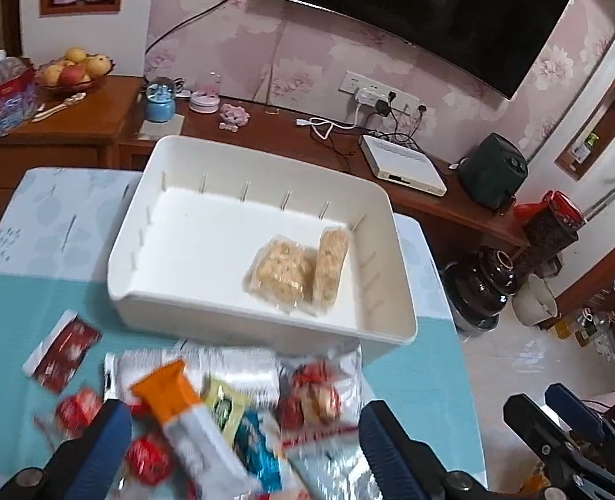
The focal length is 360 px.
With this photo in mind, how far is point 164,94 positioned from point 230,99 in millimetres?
339

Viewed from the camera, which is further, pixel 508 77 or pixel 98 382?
pixel 508 77

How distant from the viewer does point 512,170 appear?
1372 millimetres

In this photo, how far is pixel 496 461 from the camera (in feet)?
3.876

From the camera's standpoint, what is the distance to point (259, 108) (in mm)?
1328

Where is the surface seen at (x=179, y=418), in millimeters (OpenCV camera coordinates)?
(-97, 130, 247)

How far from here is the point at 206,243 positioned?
17.60 inches

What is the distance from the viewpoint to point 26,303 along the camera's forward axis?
0.310 metres

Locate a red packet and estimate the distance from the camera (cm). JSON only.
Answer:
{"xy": [63, 351], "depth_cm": 28.8}

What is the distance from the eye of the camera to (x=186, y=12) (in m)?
1.019

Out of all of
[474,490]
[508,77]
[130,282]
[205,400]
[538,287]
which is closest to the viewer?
[474,490]

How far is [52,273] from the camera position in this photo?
0.344m

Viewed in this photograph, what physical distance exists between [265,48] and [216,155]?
0.950 m

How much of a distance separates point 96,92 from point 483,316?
1.683 metres

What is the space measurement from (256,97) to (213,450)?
4.399 feet

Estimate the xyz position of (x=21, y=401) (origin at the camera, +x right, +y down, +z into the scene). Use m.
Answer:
(-0.273, 0.139, 0.246)

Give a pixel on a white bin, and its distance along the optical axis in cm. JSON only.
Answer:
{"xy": [149, 301], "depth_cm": 28.5}

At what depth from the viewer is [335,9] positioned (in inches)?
40.94
